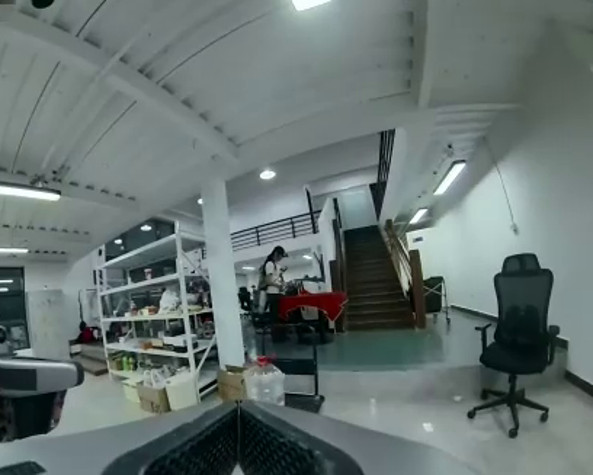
For the surface at (98,368) and the surface at (173,397), how much farther from the camera is the first?
Answer:
Approximately 0.95 meters.
I'm wondering how far the jug at pixel (260,382) is from the surface at (339,352).
Answer:
It's about 1.65 meters.
How far is the jug at pixel (260,382) from where the picture was taken?
Answer:
Close to 1.22 meters.
